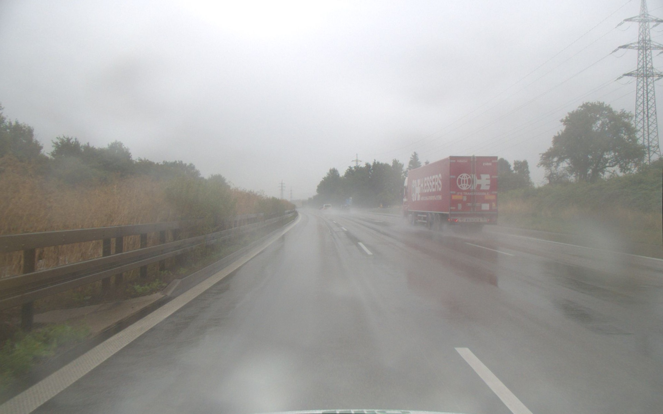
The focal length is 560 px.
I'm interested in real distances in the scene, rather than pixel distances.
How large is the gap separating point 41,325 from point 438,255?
79.7ft

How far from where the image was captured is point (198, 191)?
562 inches

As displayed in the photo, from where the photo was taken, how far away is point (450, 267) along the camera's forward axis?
28.6m

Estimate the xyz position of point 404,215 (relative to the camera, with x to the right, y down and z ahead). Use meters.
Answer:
(3.51, 0.60, 28.94)

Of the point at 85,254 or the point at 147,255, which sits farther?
the point at 147,255

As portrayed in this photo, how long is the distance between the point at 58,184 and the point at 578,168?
262ft

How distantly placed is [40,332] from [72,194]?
334 cm

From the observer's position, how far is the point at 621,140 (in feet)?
244

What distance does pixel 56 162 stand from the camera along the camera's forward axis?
228 feet

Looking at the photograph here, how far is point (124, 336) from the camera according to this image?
6.53 m

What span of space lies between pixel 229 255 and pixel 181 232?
9.53 ft

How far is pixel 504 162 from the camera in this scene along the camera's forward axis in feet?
93.8

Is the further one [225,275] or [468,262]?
[468,262]

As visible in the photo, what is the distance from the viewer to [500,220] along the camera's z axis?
28745mm

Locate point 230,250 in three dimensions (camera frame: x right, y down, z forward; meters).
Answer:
(-3.22, 1.36, 16.89)

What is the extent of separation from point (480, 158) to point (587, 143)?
50.6 m

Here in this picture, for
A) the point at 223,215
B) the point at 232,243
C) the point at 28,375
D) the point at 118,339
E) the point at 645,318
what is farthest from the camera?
the point at 232,243

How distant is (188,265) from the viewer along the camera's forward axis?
13.7 meters

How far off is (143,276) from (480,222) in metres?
20.7

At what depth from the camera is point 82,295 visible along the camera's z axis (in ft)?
30.3

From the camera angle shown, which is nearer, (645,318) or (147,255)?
(645,318)

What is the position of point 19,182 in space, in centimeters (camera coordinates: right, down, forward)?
(-404, -26, 709)

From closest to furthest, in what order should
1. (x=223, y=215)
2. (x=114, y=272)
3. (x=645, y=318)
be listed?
(x=645, y=318) → (x=114, y=272) → (x=223, y=215)
